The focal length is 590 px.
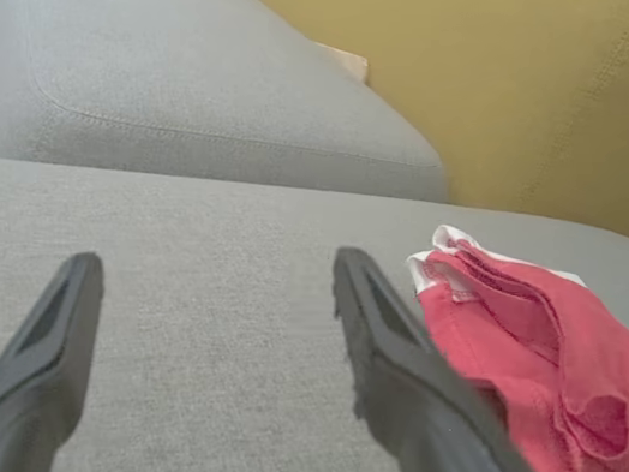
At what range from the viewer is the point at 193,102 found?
61.4 centimetres

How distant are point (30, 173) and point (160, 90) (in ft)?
0.91

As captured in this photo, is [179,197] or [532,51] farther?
[532,51]

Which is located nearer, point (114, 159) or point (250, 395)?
point (250, 395)

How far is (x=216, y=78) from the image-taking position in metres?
0.67

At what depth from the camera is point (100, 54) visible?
0.61 m

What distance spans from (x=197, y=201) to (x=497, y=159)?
528mm

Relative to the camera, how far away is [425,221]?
500 millimetres

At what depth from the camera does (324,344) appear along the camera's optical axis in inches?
11.58

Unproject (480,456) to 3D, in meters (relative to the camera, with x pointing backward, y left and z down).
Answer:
(-0.070, -0.018, 0.025)

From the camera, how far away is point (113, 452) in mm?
200

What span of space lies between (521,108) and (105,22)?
0.53 m

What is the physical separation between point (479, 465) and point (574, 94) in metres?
0.75

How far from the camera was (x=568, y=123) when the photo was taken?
75.1 centimetres

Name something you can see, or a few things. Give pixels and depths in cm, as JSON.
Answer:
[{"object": "yellow backrest", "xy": [501, 0], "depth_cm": 82.5}]

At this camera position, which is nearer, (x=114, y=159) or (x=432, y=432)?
(x=432, y=432)

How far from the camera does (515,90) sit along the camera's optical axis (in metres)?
0.79

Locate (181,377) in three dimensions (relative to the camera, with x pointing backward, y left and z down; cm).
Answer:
(-24.0, 5.5, 5.9)
